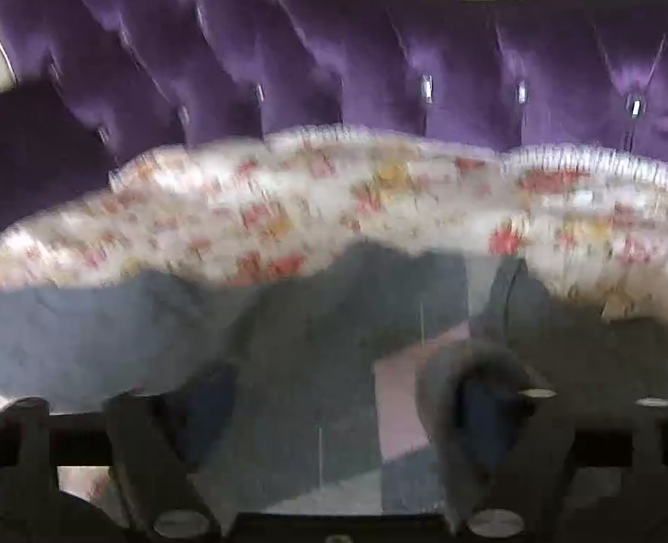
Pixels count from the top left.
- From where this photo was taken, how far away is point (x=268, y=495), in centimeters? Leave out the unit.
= 21.8
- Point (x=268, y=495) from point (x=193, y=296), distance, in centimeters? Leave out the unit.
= 15.2
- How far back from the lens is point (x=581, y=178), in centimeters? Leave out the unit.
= 34.2
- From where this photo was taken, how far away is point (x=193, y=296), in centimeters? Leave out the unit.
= 33.1
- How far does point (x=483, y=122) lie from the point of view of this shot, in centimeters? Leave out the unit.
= 41.9
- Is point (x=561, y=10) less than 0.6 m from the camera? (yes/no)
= Yes
